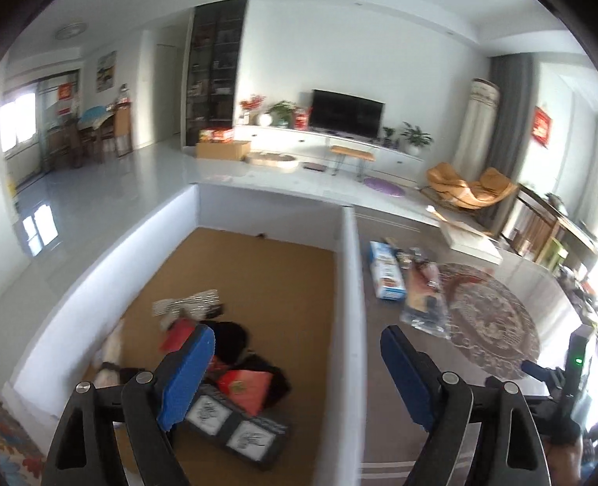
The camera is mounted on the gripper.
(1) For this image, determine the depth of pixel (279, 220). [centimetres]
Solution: approximately 42.9 centimetres
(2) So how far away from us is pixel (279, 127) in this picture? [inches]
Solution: approximately 106.6 inches
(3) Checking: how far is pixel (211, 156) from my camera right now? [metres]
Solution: approximately 2.656 metres
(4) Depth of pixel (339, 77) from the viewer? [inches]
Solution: approximately 94.9 inches
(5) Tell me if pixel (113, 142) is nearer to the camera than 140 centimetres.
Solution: no
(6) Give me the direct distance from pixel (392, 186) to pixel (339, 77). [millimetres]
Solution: approximately 1493 millimetres
